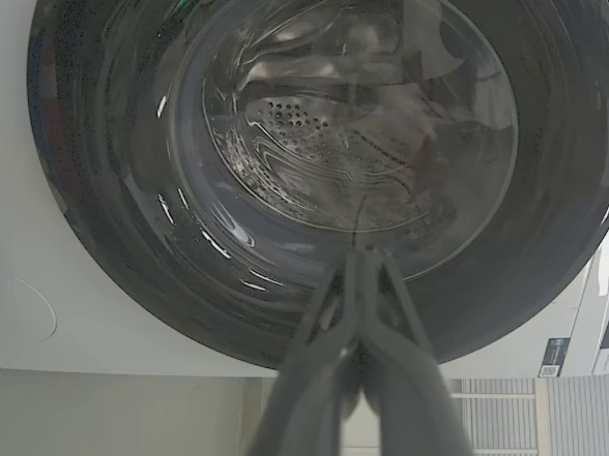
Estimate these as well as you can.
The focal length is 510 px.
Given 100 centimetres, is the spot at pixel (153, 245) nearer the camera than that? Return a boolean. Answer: True
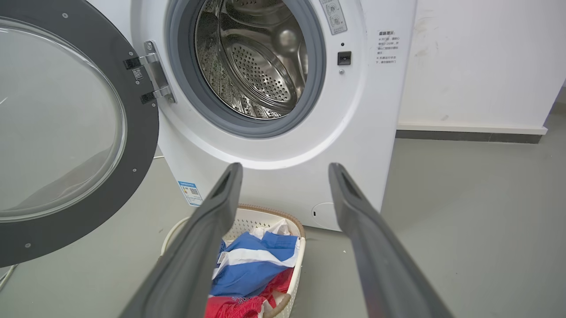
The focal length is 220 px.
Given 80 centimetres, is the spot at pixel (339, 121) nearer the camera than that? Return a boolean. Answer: True
